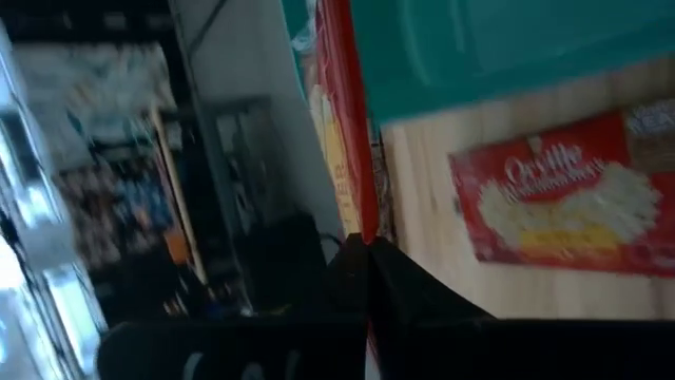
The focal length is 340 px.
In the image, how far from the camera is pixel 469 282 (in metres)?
0.329

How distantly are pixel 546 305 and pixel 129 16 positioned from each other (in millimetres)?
3997

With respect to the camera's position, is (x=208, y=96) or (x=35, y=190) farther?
(x=208, y=96)

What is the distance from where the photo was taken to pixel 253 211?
3.043 metres

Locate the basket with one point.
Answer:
[496, 53]

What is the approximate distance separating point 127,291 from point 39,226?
80.2 centimetres

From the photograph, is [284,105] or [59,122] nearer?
[284,105]

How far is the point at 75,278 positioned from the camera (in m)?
2.627

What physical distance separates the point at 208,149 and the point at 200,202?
1.685 ft

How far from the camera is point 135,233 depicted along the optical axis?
9.552 ft

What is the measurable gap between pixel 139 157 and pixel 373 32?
3268mm

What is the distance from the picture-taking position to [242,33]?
2.630 m

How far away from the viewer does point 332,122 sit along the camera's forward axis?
0.379ft

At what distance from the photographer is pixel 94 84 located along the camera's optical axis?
291.9cm

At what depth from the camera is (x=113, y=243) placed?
9.216 feet

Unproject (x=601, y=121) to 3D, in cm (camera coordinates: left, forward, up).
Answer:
(-16.1, 20.8, 4.4)

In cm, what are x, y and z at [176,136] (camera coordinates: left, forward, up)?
(150.2, 313.0, 51.8)

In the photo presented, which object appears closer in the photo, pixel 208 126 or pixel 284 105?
pixel 284 105
